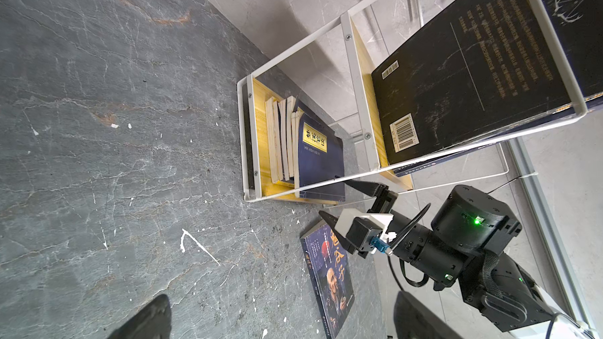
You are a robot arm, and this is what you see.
- Should someone push the top book at (469, 82) leftward, as the camera sees it, to bring it within the gripper's reach?
= yes
- A puck slides from the top book at (469, 82) horizontally toward the right border of the image. Will it go over the image's central vertical line?
= no
- If the yellow title label at (314, 137) and the top book at (469, 82) were towed in a line straight toward the camera, would the yellow title label at (314, 137) be in front?
= no
